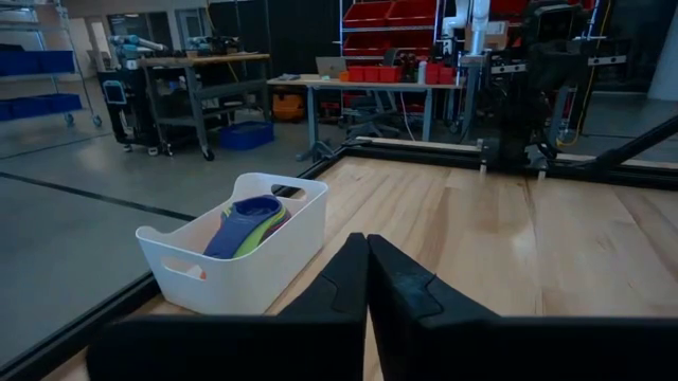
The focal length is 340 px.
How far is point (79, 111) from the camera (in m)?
5.369
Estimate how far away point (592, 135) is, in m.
3.115
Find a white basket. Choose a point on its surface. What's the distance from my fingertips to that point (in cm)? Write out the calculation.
Where the fingertips would meet: pixel (373, 253), depth: about 11.0 cm
White basket: pixel (246, 280), depth: about 30.7 cm
Forward = object depth - fingertip depth = 30.7 - 11.0 = 19.7 cm
Right of the fingertips: about -9.5 cm
Down from the fingertips: about 5.9 cm
Distance = sqrt(forward^2 + right^2 + down^2) = sqrt(19.7^2 + (-9.5)^2 + 5.9^2) = 22.7 cm
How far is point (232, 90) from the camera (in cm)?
368.9
